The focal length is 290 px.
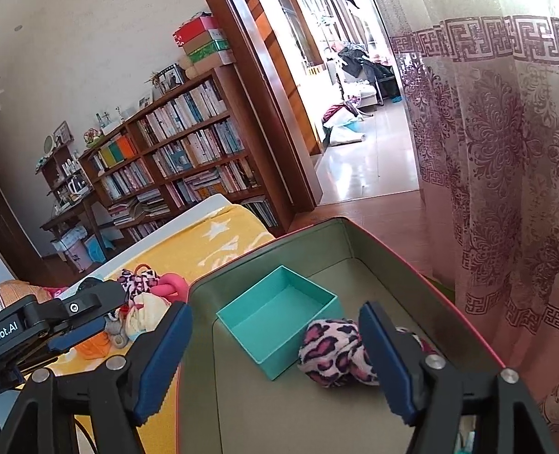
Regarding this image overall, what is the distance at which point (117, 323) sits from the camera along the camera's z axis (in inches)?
12.67

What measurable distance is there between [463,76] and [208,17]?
1.559 metres

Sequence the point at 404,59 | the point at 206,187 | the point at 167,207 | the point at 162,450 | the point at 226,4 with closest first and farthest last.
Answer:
the point at 162,450 < the point at 404,59 < the point at 226,4 < the point at 206,187 < the point at 167,207

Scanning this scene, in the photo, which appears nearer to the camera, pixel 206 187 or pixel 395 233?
pixel 395 233

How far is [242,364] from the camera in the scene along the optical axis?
0.235 meters

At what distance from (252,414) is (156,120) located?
190.2 cm

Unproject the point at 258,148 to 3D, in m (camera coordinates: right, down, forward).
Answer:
(-0.121, -0.465, 1.645)

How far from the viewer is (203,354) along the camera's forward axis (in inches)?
9.16

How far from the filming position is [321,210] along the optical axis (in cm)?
194.7

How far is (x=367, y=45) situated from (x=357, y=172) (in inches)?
107.45

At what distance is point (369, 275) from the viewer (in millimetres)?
271

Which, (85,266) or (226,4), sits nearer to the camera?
(226,4)

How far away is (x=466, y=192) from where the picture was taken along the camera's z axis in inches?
15.91

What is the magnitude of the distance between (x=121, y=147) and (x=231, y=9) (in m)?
1.329

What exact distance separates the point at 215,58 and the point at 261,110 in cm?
43.2

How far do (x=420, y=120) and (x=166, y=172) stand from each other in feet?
5.599

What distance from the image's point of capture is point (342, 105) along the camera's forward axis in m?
3.097

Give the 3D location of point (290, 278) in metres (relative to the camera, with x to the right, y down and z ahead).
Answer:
(0.011, 0.053, 0.289)

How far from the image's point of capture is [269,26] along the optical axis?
222.7 centimetres

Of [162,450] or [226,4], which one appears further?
[226,4]

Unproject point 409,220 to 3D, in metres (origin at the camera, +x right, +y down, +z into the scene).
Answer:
(0.734, -0.040, 1.485)

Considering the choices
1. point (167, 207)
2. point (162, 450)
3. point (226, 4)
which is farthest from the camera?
point (167, 207)

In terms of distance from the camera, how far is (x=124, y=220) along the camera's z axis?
2.234m
